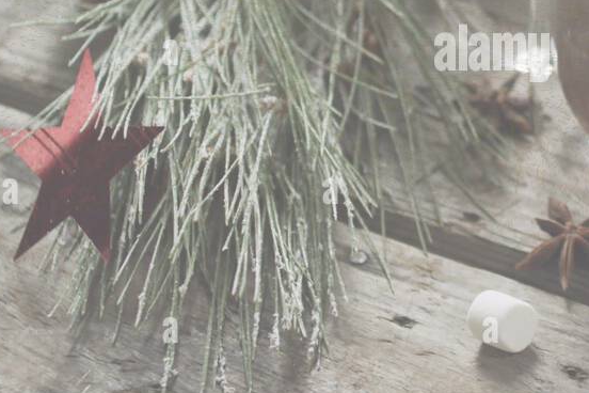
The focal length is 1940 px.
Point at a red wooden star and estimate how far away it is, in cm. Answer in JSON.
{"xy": [76, 166], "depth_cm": 46.6}
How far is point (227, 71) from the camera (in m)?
0.501
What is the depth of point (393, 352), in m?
0.455
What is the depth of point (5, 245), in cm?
47.7
